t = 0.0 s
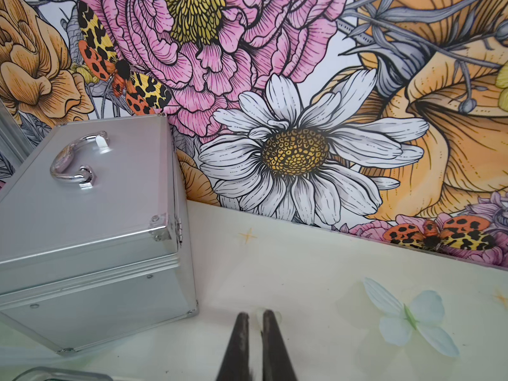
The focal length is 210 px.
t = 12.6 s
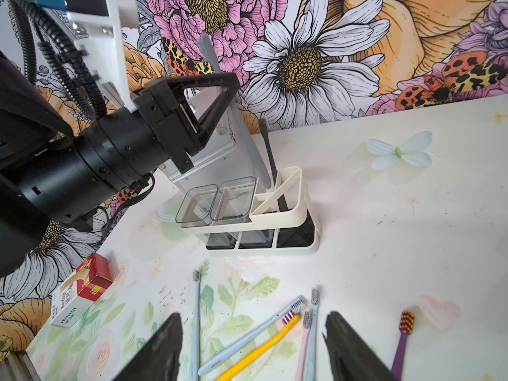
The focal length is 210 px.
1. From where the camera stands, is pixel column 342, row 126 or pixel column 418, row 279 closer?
pixel column 418, row 279
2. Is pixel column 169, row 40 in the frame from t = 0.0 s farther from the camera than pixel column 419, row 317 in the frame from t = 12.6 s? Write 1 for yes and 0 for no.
1
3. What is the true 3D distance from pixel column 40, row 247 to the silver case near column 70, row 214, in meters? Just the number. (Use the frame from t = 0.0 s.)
0.032
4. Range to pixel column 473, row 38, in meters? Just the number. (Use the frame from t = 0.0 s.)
0.214
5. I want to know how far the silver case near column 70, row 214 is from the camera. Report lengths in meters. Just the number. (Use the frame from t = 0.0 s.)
0.184
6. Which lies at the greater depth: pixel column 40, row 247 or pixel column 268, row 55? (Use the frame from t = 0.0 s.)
pixel column 268, row 55
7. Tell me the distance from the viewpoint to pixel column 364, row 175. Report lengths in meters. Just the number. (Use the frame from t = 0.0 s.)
0.327
